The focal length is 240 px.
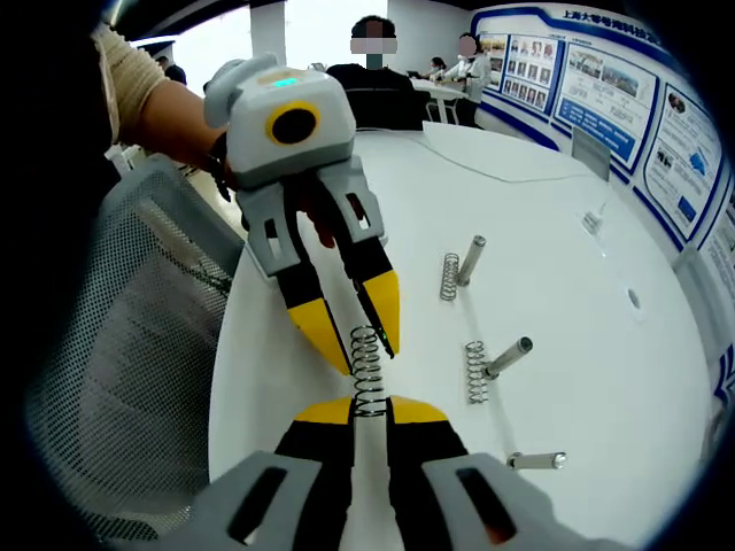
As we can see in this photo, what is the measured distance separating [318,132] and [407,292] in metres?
0.16

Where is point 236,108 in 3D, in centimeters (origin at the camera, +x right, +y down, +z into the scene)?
(-6.3, -8.2, 7.7)

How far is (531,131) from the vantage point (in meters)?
1.97

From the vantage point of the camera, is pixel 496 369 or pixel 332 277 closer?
pixel 496 369

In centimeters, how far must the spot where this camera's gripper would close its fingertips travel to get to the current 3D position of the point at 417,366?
6.5

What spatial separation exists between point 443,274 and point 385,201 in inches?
5.60

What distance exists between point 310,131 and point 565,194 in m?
0.58

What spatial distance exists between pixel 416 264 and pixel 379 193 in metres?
0.14

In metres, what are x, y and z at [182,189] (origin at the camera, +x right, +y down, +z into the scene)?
(-0.200, -0.100, 0.183)

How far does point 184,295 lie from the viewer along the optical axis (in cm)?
19.6

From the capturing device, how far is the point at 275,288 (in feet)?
0.74

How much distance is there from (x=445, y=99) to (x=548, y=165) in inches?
61.38

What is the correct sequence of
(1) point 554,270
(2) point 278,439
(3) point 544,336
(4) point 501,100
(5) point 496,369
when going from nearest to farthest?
(2) point 278,439, (5) point 496,369, (3) point 544,336, (1) point 554,270, (4) point 501,100

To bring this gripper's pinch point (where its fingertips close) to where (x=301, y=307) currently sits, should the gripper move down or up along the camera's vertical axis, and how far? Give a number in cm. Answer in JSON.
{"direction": "up", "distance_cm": 5.0}

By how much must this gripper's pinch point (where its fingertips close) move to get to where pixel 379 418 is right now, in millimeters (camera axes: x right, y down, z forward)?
(1, 34, 31)

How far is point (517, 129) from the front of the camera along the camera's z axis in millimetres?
2176

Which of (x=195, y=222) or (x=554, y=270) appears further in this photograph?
(x=554, y=270)

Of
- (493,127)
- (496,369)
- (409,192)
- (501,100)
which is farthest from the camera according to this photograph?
(493,127)

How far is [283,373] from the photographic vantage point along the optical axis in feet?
0.57

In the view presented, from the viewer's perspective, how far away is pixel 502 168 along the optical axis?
1.415ft

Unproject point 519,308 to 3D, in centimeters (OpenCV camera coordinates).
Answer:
(15.2, 2.4, 21.7)

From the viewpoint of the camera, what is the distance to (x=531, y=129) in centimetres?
195.6

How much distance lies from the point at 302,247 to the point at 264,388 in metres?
0.12

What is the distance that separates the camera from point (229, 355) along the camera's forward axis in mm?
181

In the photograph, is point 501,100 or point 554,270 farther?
point 501,100

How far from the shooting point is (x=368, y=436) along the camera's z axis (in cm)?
14.8

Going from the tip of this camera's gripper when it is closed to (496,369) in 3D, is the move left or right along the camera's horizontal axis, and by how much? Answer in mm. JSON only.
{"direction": "right", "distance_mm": 92}
